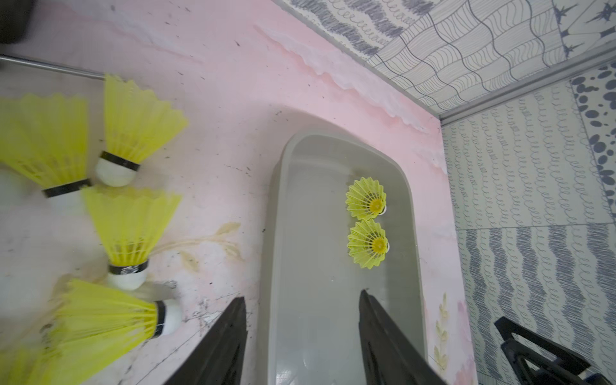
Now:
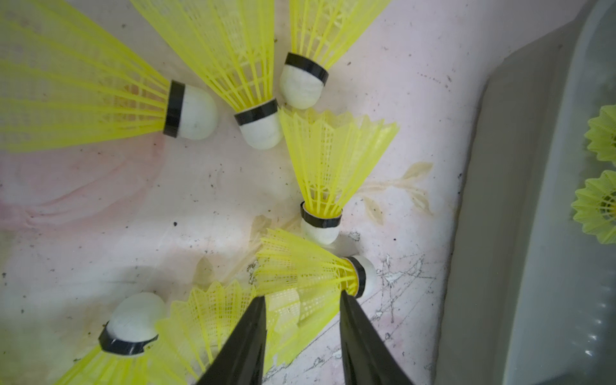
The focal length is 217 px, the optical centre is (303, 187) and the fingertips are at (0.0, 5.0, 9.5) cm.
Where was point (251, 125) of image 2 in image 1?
[58, 197]
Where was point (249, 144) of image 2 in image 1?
[56, 212]
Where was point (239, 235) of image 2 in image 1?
[36, 295]
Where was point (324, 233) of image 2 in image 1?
[123, 279]
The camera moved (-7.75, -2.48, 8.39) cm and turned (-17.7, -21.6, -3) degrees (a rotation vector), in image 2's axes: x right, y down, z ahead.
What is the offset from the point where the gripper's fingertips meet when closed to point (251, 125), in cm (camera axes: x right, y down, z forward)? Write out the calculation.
Same point in image 1: (58, 197)
Lens distortion: small
Without the rotation = (58, 197) rotated by (17.7, 21.6, 3) degrees = (190, 126)
Disparity in x = 190 - 251 = -61 px
Pixels from centre = 190 - 303 = -113 px
Depth = (focal length * move right - pixels from centre * move ahead) / disparity = (217 * (-7.75) - (-113) * 8.39) / (-61) = (-1681.75 - (-948.07)) / (-61) = -733.68 / (-61) = 12.0 cm
Right of the camera: about -2.9 cm
Down from the camera: about -3.2 cm
From the fingertips = (right, down, depth) - fingertips = (-2.9, -3.2, 12.0) - (0.0, 5.0, 9.5) = (-2.9, -8.2, 2.5) cm
Between the fingers? no
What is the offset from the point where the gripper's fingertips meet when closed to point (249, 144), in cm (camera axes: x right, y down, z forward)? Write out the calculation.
Same point in image 1: (56, 212)
Lens distortion: small
Without the rotation = (56, 212) rotated by (17.7, 21.6, 3) degrees = (190, 138)
Disparity in x = 190 - 249 = -59 px
Pixels from centre = 190 - 303 = -113 px
Depth = (focal length * move right - pixels from centre * move ahead) / disparity = (217 * (-7.75) - (-113) * 8.39) / (-59) = (-1681.75 - (-948.07)) / (-59) = -733.68 / (-59) = 12.4 cm
Right of the camera: about -3.1 cm
Down from the camera: about -2.3 cm
From the fingertips = (right, down, depth) - fingertips = (-3.1, -2.3, 12.4) - (0.0, 5.0, 9.5) = (-3.1, -7.3, 2.9) cm
Between the fingers? no
